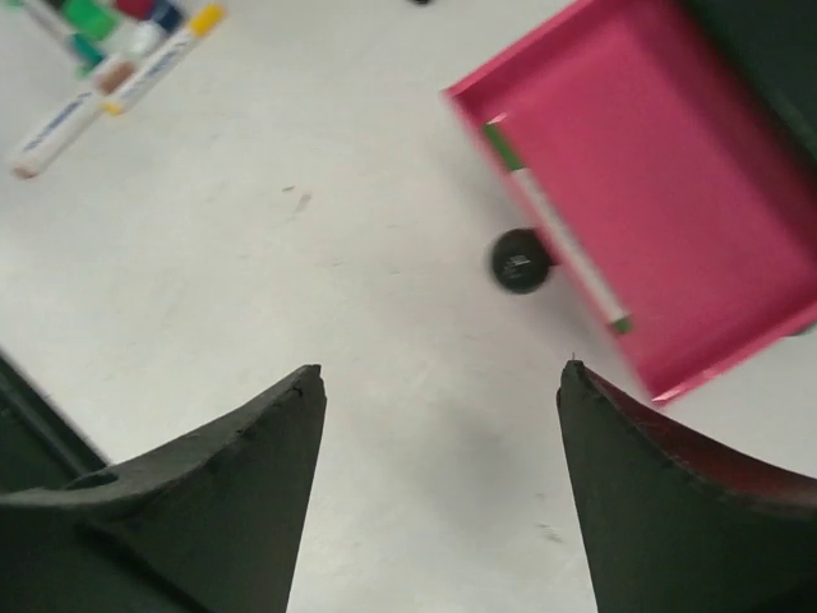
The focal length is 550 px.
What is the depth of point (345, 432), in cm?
38.1
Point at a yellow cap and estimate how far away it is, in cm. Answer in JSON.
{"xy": [195, 24], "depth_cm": 44.0}
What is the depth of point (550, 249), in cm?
24.7
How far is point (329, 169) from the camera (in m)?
0.416
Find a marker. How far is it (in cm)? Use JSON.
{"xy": [64, 127], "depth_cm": 44.0}
